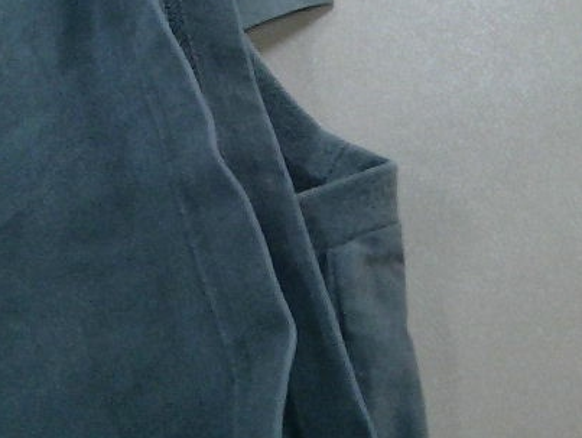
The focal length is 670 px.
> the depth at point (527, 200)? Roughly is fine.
18cm
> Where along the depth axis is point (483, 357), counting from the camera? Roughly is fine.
17cm
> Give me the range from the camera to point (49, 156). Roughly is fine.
19cm
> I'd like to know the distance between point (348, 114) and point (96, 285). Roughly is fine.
9cm
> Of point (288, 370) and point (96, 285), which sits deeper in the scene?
point (96, 285)
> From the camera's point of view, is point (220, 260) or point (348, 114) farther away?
point (348, 114)
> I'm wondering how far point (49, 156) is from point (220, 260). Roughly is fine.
6cm
